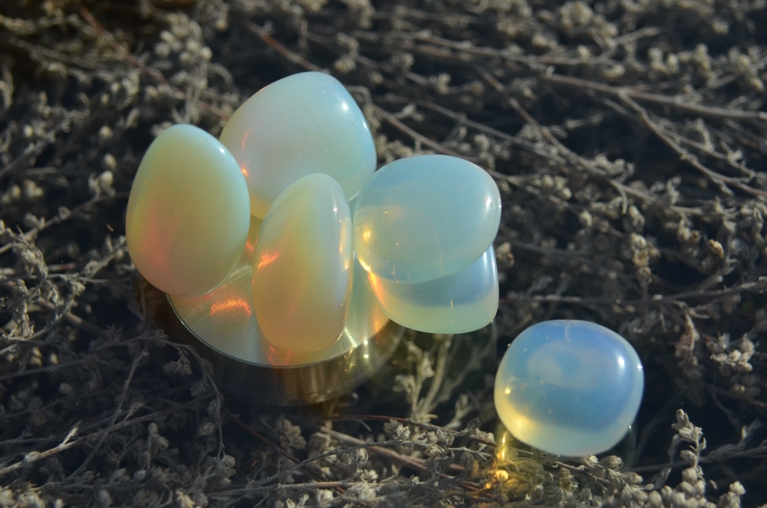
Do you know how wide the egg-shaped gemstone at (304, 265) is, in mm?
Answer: 15 millimetres
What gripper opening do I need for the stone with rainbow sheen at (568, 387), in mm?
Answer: 22 millimetres
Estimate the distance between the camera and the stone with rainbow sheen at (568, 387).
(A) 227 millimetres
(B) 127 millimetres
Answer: B
